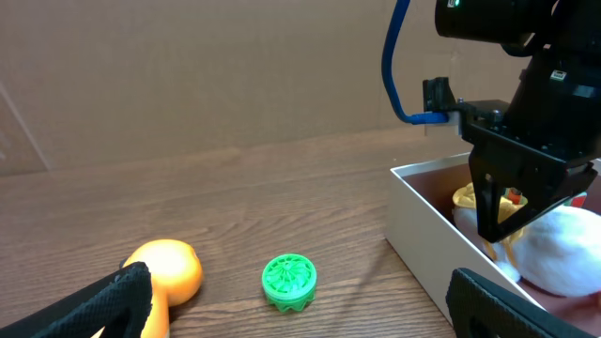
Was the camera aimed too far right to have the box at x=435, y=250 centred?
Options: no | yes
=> no
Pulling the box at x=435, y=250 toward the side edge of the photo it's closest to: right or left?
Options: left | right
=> right
